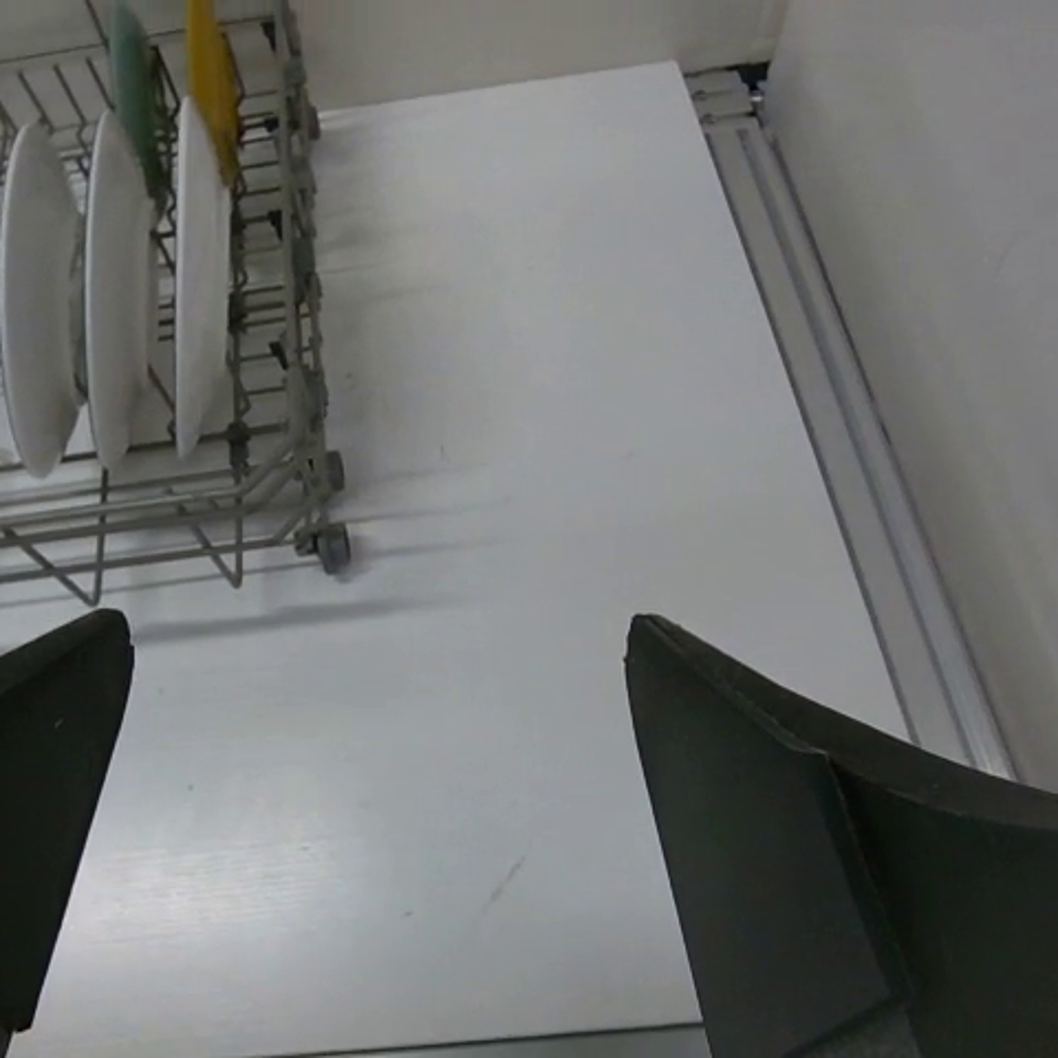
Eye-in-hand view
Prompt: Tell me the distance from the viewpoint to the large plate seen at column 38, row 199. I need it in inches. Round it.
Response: 17 inches

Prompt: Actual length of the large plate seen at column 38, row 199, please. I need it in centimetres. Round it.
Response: 18 centimetres

